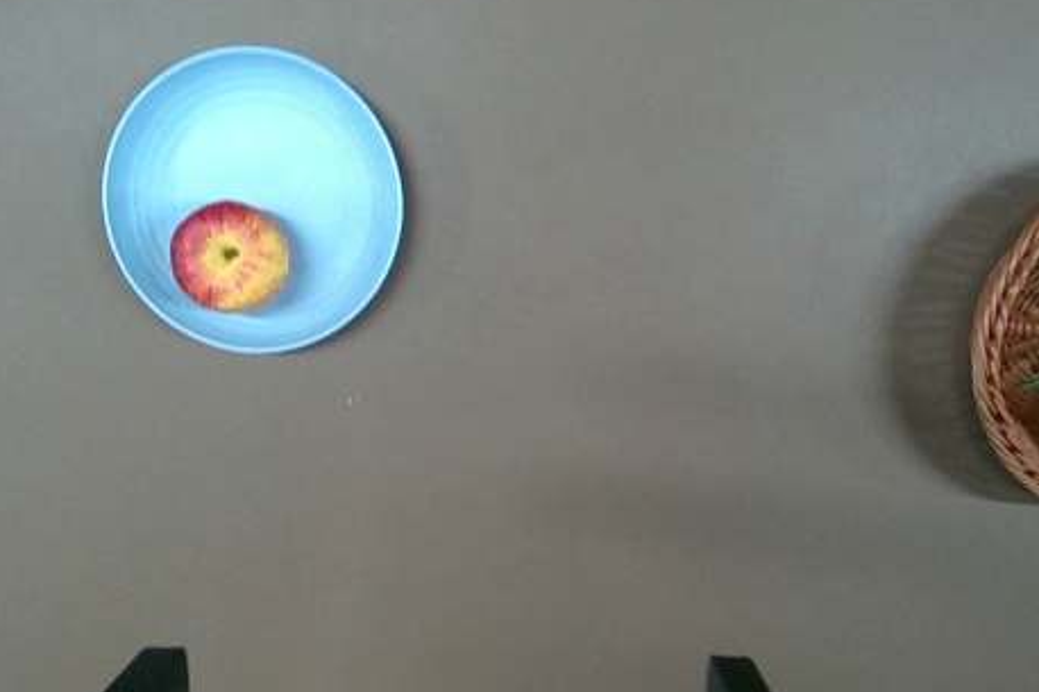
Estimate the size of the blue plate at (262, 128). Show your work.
True size ≈ 20.0 cm
Opposite edges: (252, 48), (252, 352)
Size in pixels = 352 - 48 = 304 px
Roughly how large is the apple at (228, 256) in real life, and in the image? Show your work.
True size ≈ 7.2 cm
Opposite edges: (171, 256), (289, 256)
Size in pixels = 289 - 171 = 118 px
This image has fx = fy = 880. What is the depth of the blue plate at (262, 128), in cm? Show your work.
Distance = focal length · true size / size in pixels = 880 · 20.0 / 304 = 57.9 cm
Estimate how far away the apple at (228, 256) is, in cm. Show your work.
Distance = focal length · true size / size in pixels = 880 · 7.2 / 118 = 53.7 cm
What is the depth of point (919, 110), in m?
0.602
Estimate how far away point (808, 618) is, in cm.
66.7
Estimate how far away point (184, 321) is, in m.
0.596
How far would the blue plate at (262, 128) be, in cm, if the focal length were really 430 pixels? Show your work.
Distance = focal length · true size / size in pixels = 430 · 20.0 / 304 = 28.3 cm
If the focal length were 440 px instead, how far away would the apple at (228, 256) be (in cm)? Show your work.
Distance = focal length · true size / size in pixels = 440 · 7.2 / 118 = 26.8 cm
